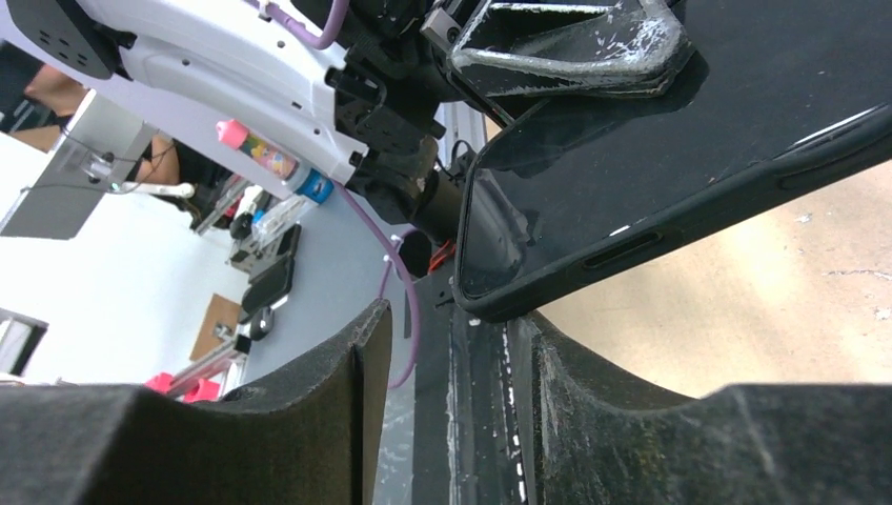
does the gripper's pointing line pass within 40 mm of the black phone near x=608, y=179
no
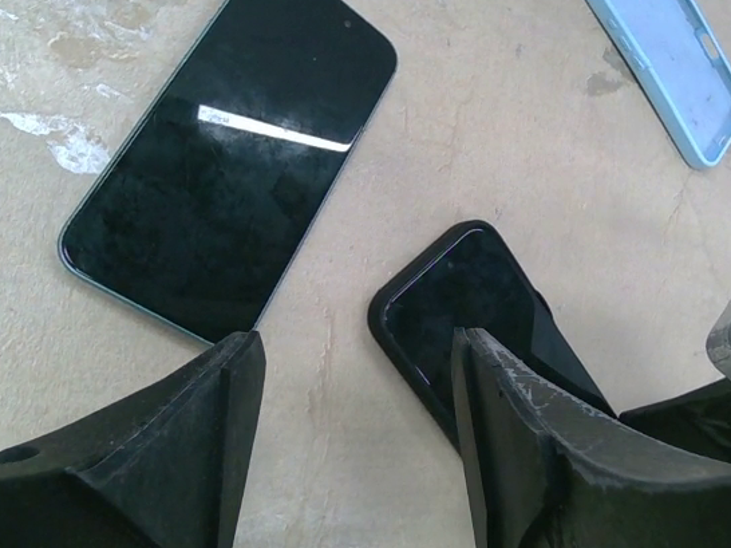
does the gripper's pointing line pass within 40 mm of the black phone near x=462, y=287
no
